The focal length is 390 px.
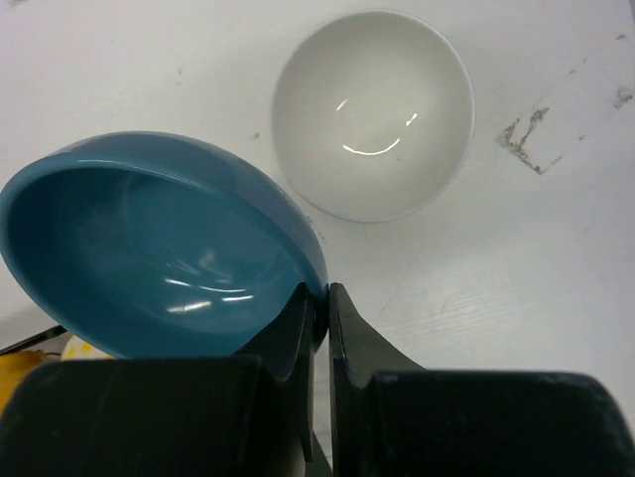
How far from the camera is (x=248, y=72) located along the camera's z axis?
30.9cm

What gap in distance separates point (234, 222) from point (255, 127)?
0.178 meters

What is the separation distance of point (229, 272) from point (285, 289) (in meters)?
0.027

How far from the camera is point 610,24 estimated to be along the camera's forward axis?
0.272 metres

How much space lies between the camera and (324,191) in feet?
0.819

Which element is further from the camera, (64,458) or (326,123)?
(326,123)

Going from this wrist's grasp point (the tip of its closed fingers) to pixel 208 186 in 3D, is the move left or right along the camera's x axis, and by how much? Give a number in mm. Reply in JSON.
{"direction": "left", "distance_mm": 30}

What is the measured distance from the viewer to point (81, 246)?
0.156 metres

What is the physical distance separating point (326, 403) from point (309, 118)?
239 mm

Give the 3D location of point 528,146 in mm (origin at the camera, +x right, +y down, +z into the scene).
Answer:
(152, -73, 290)

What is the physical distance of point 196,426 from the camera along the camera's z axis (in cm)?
3.1

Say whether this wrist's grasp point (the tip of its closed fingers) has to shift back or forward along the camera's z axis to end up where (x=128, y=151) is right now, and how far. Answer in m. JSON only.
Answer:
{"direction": "back", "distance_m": 0.043}

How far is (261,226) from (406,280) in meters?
0.224

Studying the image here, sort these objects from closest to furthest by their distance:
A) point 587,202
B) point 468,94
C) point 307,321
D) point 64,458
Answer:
point 64,458, point 307,321, point 468,94, point 587,202

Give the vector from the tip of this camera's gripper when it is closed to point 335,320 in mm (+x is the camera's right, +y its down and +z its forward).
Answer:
(4, 2, -47)

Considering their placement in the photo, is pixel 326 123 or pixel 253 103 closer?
pixel 326 123

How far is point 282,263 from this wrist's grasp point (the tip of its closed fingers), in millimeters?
26

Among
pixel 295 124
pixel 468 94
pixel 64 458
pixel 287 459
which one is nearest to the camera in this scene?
pixel 64 458

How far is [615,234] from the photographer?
0.291 meters

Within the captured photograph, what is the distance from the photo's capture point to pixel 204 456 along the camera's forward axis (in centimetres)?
2.9

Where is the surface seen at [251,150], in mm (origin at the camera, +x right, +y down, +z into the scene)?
(-60, -77, 318)

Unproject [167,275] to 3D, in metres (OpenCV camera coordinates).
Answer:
(-0.071, 0.014, 0.174)

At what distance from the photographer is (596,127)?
0.926 feet

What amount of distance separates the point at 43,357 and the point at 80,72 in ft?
0.780

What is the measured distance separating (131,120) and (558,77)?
33.8 centimetres

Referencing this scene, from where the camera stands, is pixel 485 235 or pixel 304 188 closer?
pixel 304 188

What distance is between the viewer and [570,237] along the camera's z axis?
29.6 centimetres
